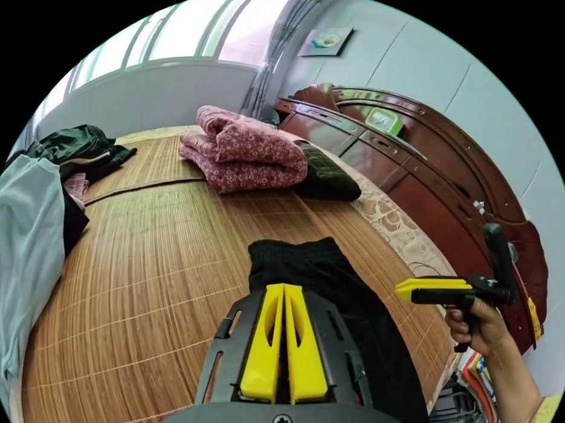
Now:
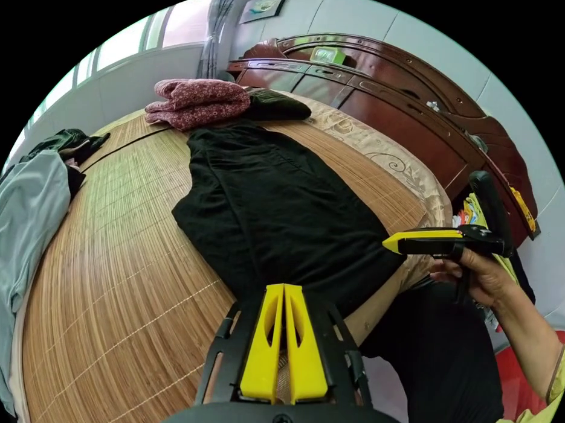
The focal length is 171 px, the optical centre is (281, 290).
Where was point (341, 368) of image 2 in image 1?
on the gripper
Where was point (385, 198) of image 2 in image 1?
[423, 342]
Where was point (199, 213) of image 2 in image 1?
hidden
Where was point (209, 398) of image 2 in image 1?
on the gripper
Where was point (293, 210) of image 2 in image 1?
hidden
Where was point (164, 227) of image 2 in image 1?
hidden
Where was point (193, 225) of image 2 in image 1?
out of view
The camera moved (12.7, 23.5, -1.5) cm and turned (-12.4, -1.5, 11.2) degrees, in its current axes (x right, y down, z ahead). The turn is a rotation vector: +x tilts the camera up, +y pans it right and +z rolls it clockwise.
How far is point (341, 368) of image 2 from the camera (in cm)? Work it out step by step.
Same point in image 1: it moves with the camera, so can't triangulate
Estimated depth: about 6.8 cm
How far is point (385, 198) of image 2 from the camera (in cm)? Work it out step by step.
Same point in image 1: (423, 342)
Lens distortion: too large to triangulate
Estimated depth: about 37.9 cm
